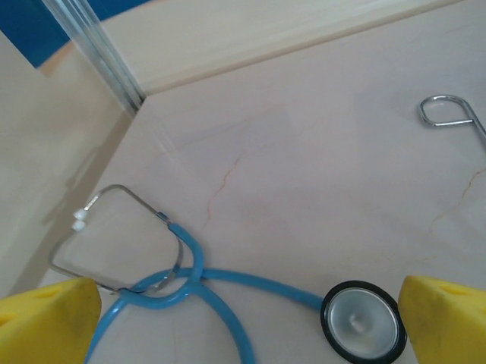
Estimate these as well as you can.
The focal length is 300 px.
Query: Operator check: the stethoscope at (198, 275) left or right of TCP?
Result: left
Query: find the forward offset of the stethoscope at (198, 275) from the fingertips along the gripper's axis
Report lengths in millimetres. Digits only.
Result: 107
